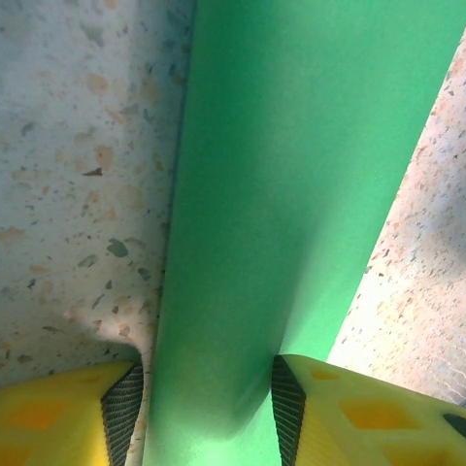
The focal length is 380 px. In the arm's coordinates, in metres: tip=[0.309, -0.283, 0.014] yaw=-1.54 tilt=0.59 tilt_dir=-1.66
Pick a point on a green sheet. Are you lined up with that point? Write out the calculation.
Green sheet: pixel (311, 92)
Spot straight below the gripper: (201, 371)
Error right in the image ≈ 0.018 m
Error up in the image ≈ 0.064 m
Image right, in the arm's axes = (cos(yaw), sin(yaw)) = (cos(-1.54), sin(-1.54)) = (0.031, -1.000)
Image up, in the arm's axes = (-sin(yaw), cos(yaw)) = (1.000, 0.031)
Move = error right × image right + error up × image up = 0.018 × (0.031, -1.000) + 0.064 × (1.000, 0.031) = (0.065, -0.016) m
Goal = tip + move = (0.309, -0.283) + (0.065, -0.016) = (0.374, -0.299) m
Distance to move = √(0.065² + (-0.016)²) = 0.067 m
Lined up (within 0.02 m)? 0.067 ≥ 0.02, so no
